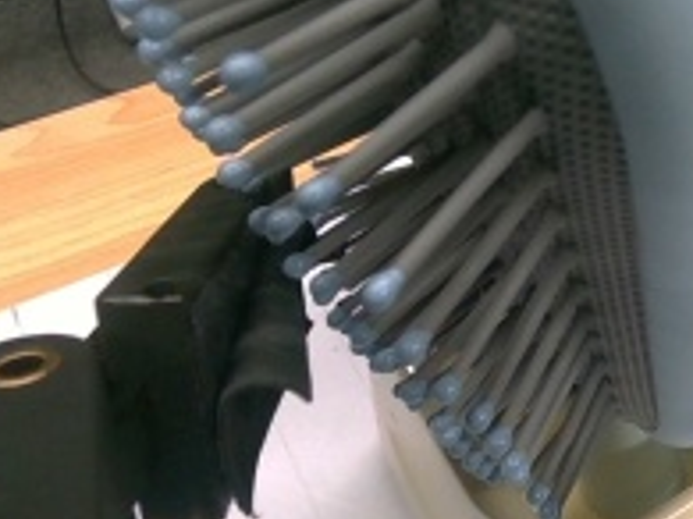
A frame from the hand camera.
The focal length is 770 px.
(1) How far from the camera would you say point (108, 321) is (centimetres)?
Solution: 8.0 cm.
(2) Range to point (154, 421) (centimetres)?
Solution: 8.3 cm.
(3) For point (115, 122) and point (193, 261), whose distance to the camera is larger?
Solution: Point (115, 122).
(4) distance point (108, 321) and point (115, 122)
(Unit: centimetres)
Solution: 28.2 cm.
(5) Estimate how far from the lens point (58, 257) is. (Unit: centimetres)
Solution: 31.0 cm.
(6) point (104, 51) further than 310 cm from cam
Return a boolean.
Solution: False
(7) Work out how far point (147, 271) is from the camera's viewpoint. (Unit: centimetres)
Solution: 8.5 cm.
